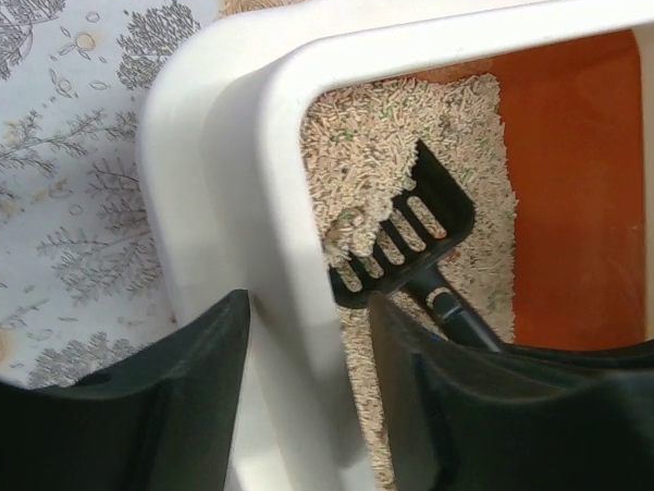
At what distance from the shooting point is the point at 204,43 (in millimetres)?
138

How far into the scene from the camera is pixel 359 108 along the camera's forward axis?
0.264 meters

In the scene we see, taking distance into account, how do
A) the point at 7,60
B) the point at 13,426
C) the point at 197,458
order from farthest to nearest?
1. the point at 7,60
2. the point at 197,458
3. the point at 13,426

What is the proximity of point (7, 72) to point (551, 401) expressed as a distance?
0.273 meters

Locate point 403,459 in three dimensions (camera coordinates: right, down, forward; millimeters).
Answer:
(17, 49, 97)

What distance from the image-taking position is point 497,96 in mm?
313

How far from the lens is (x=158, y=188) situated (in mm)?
138

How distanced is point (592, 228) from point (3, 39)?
14.38 inches

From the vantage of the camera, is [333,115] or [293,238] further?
[333,115]

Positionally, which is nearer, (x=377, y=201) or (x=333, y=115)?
(x=333, y=115)

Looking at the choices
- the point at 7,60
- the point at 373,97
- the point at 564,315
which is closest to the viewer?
the point at 7,60

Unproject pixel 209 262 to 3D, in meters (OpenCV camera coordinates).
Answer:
(-0.041, 0.006, 0.147)

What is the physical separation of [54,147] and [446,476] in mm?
247

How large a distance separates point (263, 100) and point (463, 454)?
0.088 metres

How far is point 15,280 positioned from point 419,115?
26.4cm

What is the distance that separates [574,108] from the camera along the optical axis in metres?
0.277

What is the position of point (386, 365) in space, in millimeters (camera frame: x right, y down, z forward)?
(16, 32, 116)

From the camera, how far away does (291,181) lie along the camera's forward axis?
110mm

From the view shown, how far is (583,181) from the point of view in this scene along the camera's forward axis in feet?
0.943

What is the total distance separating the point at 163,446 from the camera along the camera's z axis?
0.064m

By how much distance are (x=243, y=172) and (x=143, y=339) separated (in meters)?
0.187

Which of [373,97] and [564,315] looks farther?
[564,315]

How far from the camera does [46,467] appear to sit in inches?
1.62
